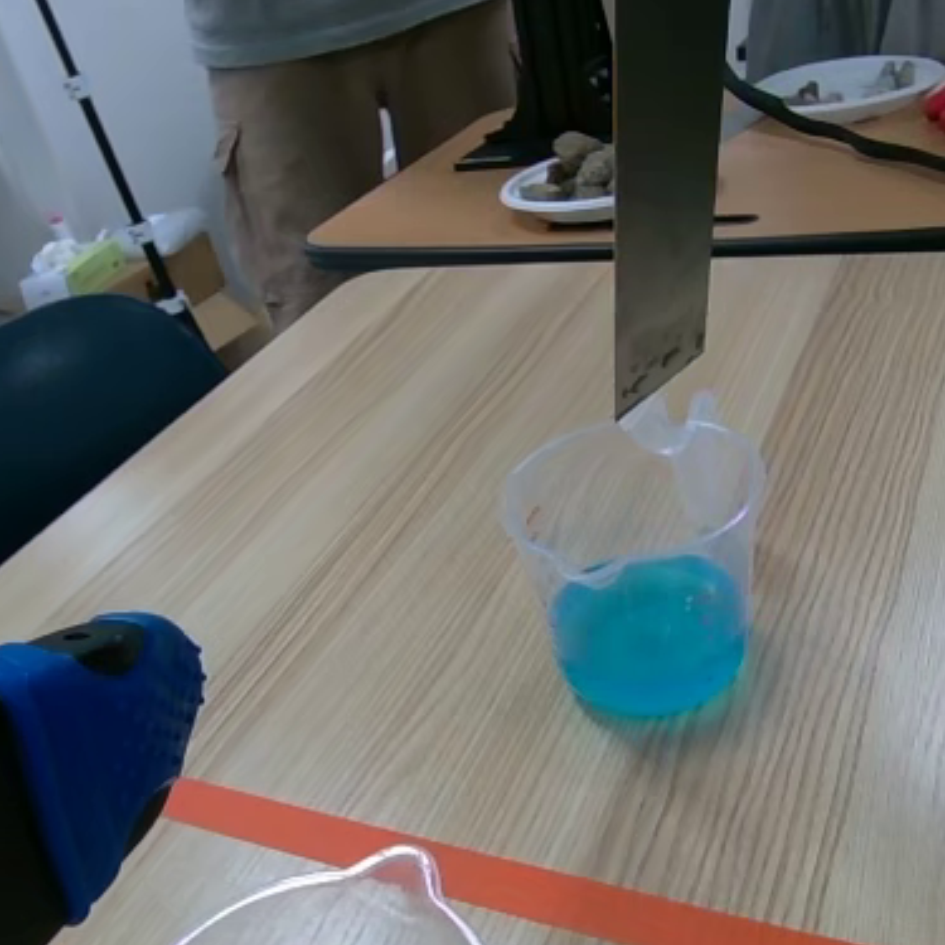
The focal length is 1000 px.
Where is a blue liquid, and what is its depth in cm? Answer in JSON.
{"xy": [648, 643], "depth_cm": 34.9}
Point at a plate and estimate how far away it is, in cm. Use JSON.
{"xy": [845, 76], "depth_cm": 96.3}
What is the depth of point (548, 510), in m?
0.383
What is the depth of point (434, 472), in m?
0.554
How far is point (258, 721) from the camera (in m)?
0.423
